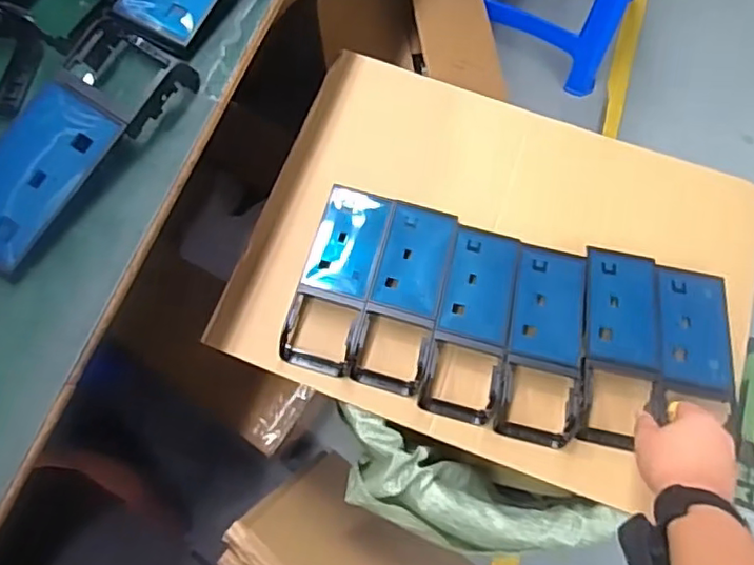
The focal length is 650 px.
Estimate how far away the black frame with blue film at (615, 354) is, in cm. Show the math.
Edges: (626, 254), (617, 449)
Real size ≈ 21.0 cm
Size in the image = √((626 − 617)² + (449 − 254)²) = 195 px
Distance from the camera = focal length × real size / size in the image = 650 × 21.0 / 195 = 70.0 cm
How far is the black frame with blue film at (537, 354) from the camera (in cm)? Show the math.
Edges: (562, 253), (533, 443)
Real size ≈ 20.8 cm
Size in the image = √((562 − 533)² + (443 − 253)²) = 192 px
Distance from the camera = focal length × real size / size in the image = 650 × 20.8 / 192 = 70.4 cm
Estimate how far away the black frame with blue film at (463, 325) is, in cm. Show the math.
Edges: (494, 233), (453, 418)
Real size ≈ 20.8 cm
Size in the image = √((494 − 453)² + (418 − 233)²) = 189 px
Distance from the camera = focal length × real size / size in the image = 650 × 20.8 / 189 = 71.5 cm
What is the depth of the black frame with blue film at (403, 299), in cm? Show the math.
Edges: (426, 208), (380, 388)
Real size ≈ 20.4 cm
Size in the image = √((426 − 380)² + (388 − 208)²) = 186 px
Distance from the camera = focal length × real size / size in the image = 650 × 20.4 / 186 = 71.3 cm
